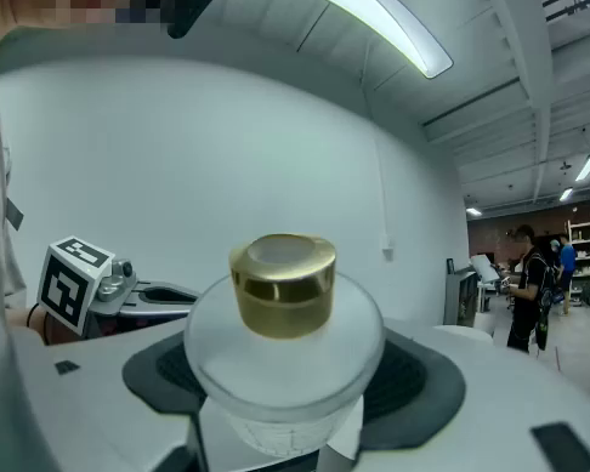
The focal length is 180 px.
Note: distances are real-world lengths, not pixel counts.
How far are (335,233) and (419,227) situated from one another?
873 mm

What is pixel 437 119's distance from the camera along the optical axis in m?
1.489

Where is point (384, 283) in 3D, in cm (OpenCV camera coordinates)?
(54.8, 29.2, 106.2)

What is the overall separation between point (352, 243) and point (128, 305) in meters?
0.941

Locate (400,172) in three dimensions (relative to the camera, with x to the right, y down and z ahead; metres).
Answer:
(0.791, -0.464, 1.237)

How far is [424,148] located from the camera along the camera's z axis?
60.17 inches

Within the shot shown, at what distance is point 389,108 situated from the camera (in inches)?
51.44

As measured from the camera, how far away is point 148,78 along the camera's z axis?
0.520 m

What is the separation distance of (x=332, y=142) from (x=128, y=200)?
3.304 feet

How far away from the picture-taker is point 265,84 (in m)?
0.792

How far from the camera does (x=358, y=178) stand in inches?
40.05

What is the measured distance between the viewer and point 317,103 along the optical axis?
934 millimetres

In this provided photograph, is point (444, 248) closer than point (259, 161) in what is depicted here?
No

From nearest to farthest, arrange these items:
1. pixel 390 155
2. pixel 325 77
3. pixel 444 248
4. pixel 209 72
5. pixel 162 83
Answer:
1. pixel 162 83
2. pixel 209 72
3. pixel 325 77
4. pixel 390 155
5. pixel 444 248

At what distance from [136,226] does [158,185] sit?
0.170 m

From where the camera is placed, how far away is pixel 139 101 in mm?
508

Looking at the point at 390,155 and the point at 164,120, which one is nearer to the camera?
the point at 164,120
